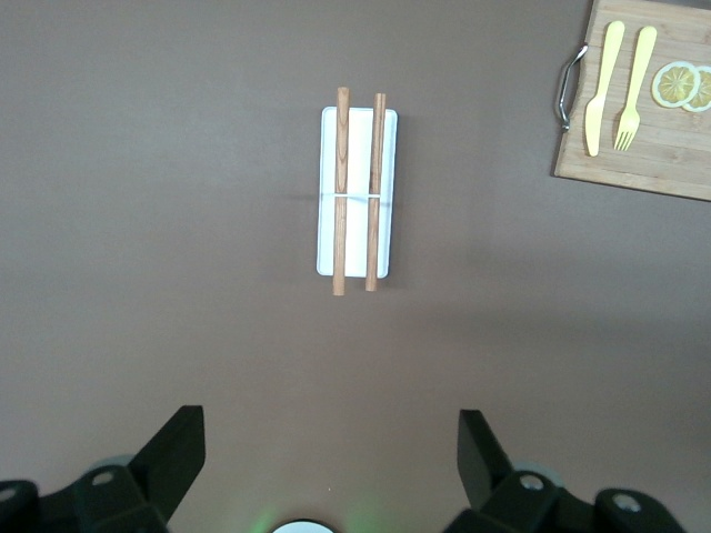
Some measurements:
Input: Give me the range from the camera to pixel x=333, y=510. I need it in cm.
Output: 73 cm
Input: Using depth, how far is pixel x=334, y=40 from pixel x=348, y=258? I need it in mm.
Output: 301 mm
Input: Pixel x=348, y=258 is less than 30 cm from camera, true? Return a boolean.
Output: false
